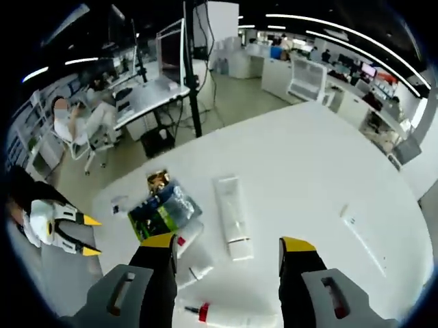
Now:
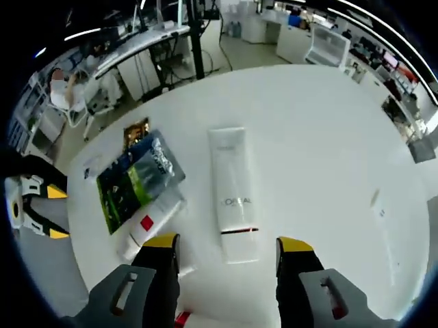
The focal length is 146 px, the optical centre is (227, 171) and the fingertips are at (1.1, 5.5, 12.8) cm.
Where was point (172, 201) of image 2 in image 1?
[196, 227]
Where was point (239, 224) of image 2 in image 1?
[238, 236]
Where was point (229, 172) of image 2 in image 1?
[230, 207]
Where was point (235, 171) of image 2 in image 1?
[234, 207]
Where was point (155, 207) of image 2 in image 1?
[185, 232]
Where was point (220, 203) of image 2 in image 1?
[226, 225]
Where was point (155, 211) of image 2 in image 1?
[186, 234]
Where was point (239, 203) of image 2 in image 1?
[237, 225]
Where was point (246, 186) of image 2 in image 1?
[241, 214]
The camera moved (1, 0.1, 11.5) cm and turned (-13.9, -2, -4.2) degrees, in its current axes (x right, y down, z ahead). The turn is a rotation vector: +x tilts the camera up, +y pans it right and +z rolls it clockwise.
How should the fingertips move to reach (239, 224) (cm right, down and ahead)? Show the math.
In image 1: (238, 236)
Lens distortion: too large to triangulate
Depth ≈ 14.1 cm
Right of the camera ≈ 1.2 cm
Down from the camera ≈ 5.4 cm
Offset = (right, down, depth) - fingertips = (1.2, 5.4, 14.1) - (1.1, 5.5, 12.8) = (0.1, -0.1, 1.3) cm
Would the fingertips close on that exact spot? maybe
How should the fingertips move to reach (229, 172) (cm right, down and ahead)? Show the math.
In image 1: (230, 207)
Lens distortion: small
Without the rotation = (230, 207) rotated by (13.9, 2, 4.2) degrees = (234, 171)
Disparity in x = 234 - 229 = 5 px, too small to triangulate
Depth ≈ 17.8 cm
Right of the camera = (x - centre x) × depth / focal length = (229 - 227) × 17.8 / 146 = 0.2 cm
Down from the camera = (y - centre y) × depth / focal length = (172 - 171) × 17.8 / 146 = 0.1 cm
Offset = (right, down, depth) - fingertips = (0.2, 0.1, 17.8) - (1.1, 5.5, 12.8) = (-0.9, -5.4, 5.0) cm
Would the fingertips close on that exact spot? no
